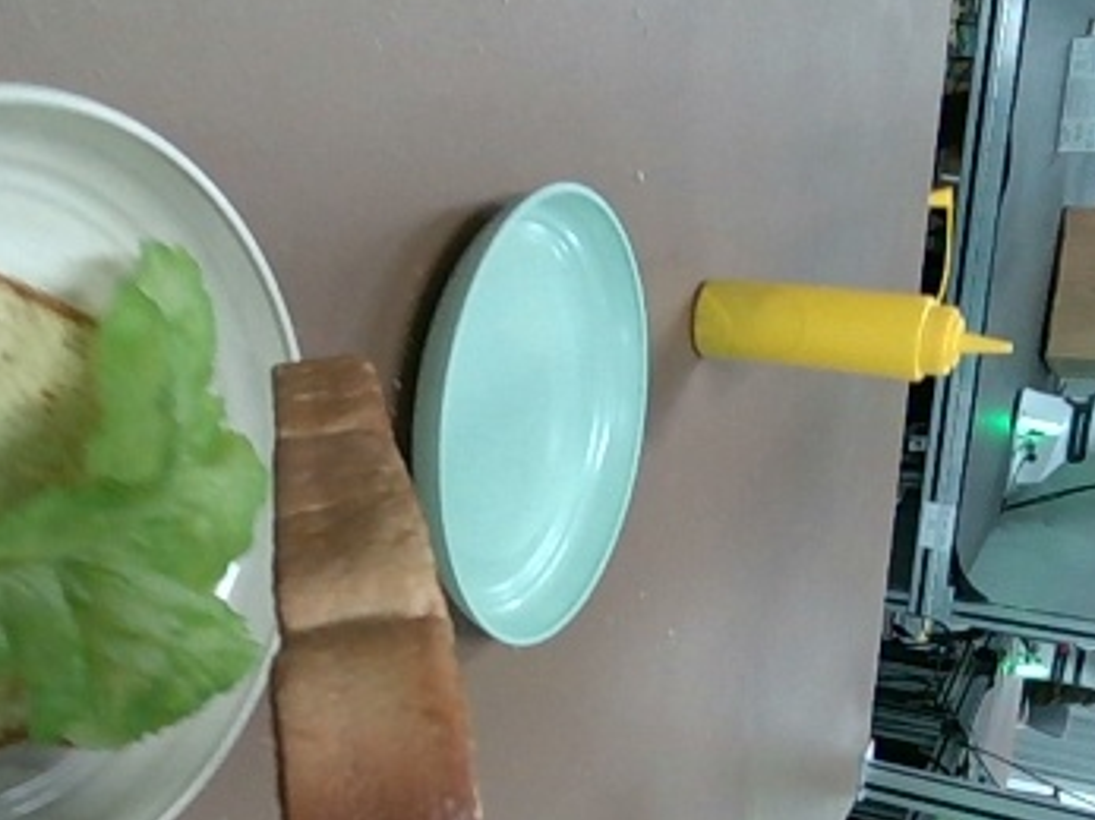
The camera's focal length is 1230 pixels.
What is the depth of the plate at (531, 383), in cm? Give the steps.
Real size ~ 19.5 cm
Opposite edges: (505, 641), (556, 186)
Apparent size = sqrt((556 - 505)**2 + (641 - 186)**2) = 458 px
Depth = focal length * real size / apparent size = 1230 * 19.5 / 458 = 52.4 cm
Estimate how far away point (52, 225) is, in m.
0.303
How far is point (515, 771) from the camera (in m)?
0.627
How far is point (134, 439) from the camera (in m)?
0.300
